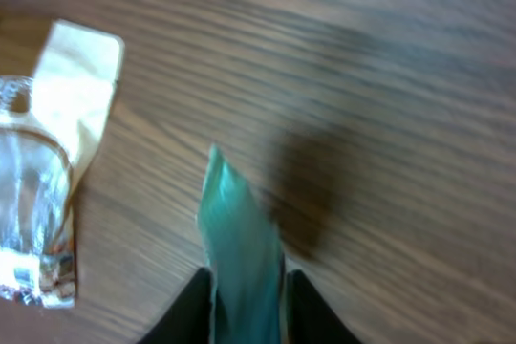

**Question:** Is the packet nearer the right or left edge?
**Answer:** left

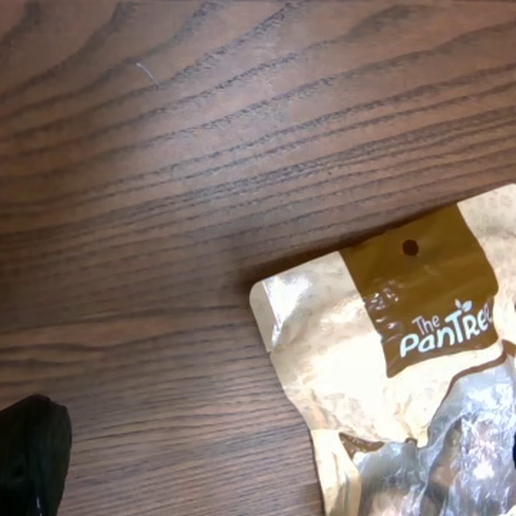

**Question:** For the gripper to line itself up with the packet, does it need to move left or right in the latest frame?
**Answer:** right

